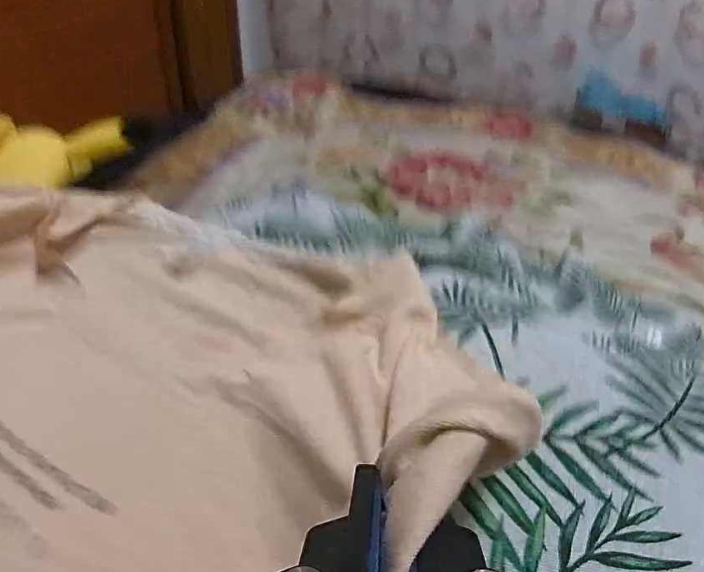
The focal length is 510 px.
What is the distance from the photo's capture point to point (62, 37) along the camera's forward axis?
877mm

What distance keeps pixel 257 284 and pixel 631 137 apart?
5.137ft

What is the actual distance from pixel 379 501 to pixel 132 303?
0.680 ft

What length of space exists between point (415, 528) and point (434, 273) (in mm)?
506

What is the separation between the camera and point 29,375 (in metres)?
0.226

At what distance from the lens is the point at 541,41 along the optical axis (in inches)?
63.84

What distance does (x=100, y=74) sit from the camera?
3.312 ft

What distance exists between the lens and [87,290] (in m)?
0.275

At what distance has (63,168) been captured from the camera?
29.33 inches

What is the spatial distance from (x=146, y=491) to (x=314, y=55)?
216.6cm

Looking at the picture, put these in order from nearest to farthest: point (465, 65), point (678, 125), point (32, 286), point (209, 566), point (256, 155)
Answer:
point (209, 566) < point (32, 286) < point (256, 155) < point (678, 125) < point (465, 65)

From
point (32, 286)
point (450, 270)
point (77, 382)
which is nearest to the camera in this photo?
point (77, 382)

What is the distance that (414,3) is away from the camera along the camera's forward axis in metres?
1.743

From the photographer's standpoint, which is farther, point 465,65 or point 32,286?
point 465,65

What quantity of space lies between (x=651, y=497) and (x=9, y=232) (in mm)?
406

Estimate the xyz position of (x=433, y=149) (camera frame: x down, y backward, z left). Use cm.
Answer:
(-30.1, -107.9, -17.2)

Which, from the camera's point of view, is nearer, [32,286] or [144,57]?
[32,286]

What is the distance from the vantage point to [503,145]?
3.551 feet

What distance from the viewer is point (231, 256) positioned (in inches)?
11.13

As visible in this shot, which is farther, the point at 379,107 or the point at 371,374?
the point at 379,107

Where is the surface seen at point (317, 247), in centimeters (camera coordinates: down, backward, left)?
(-5.1, -67.5, 4.6)

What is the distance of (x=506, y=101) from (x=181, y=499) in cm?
193.7

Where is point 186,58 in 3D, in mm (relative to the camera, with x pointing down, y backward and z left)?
(-617, -1230, 445)
